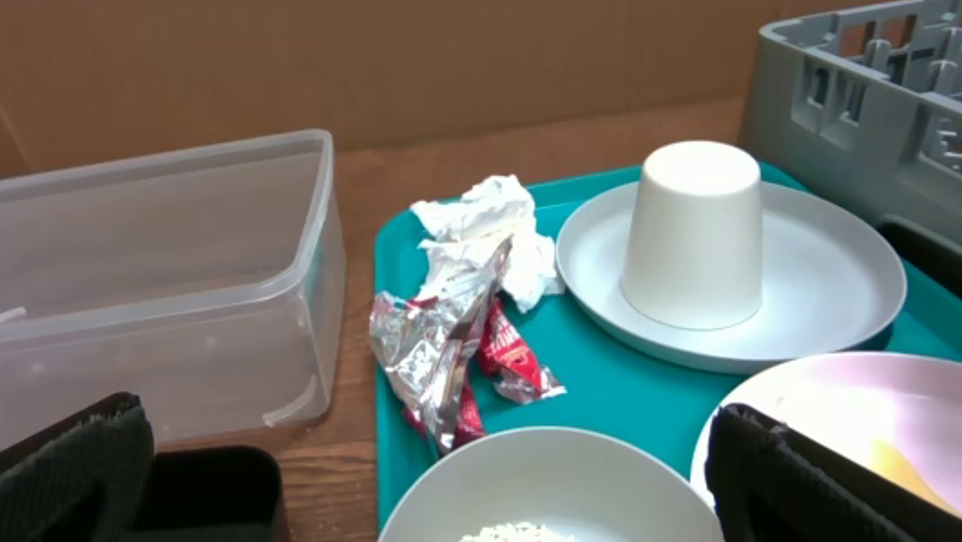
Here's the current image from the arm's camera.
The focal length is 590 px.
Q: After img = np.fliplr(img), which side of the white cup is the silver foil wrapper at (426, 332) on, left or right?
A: right
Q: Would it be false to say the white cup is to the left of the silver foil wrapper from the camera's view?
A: yes
